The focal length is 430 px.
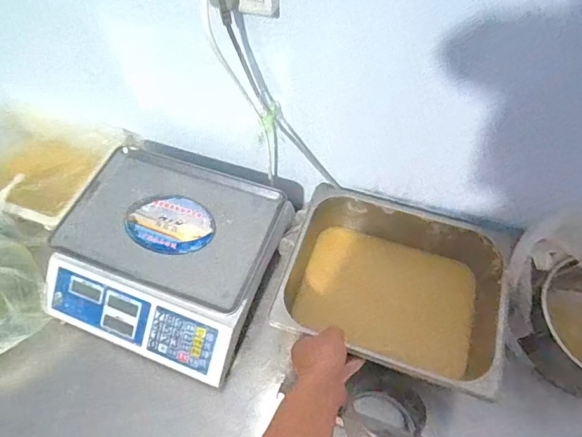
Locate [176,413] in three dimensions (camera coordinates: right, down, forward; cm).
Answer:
(-17.7, 29.8, 64.0)

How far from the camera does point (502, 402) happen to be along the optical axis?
2.203 ft

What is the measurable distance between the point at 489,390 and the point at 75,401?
0.607 m

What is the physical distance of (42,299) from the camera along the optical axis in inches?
26.84

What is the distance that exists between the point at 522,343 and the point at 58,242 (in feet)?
2.446

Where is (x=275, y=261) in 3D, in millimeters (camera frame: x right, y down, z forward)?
(-28, 74, 735)

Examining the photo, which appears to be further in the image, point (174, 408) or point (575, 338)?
point (575, 338)

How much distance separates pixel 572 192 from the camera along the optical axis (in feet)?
2.078

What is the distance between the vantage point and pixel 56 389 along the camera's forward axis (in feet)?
2.172

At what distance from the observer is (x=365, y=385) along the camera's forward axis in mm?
638

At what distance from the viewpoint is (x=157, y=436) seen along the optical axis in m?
0.624

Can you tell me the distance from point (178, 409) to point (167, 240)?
262 mm

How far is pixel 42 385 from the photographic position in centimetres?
66.7

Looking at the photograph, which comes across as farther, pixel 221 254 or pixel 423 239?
pixel 423 239

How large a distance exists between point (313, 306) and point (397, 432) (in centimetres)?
22.4

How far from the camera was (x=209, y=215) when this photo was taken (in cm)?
70.6

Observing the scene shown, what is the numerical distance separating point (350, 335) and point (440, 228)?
0.758 feet

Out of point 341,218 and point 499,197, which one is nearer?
point 499,197

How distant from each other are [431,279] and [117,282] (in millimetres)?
517

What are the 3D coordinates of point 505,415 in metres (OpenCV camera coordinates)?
(0.326, 0.301, 0.667)

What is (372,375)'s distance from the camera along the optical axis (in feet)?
2.097
